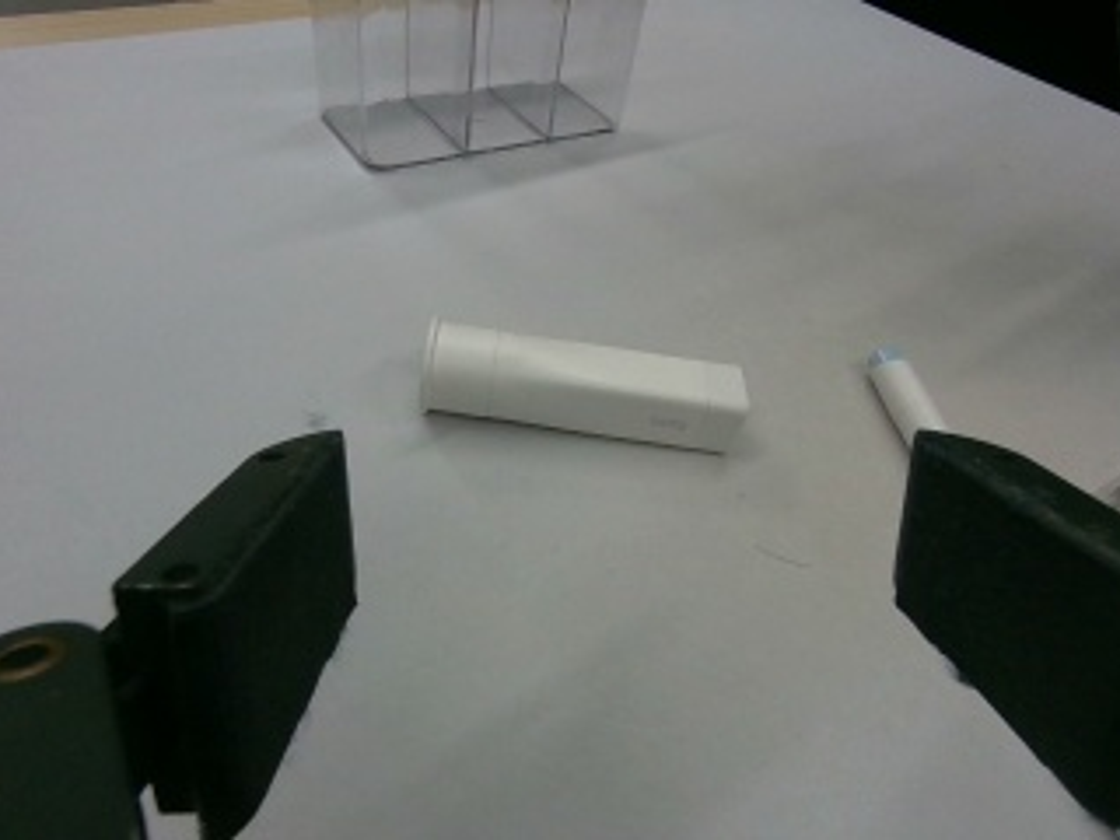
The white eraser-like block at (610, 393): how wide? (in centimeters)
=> About 2.2 centimeters, judging by the image.
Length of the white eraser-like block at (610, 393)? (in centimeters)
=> Somewhere around 8.6 centimeters.
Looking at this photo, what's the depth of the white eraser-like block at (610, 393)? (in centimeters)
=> I'd estimate 20.4 centimeters.
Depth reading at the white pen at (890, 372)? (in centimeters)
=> Depth: 24.1 centimeters.
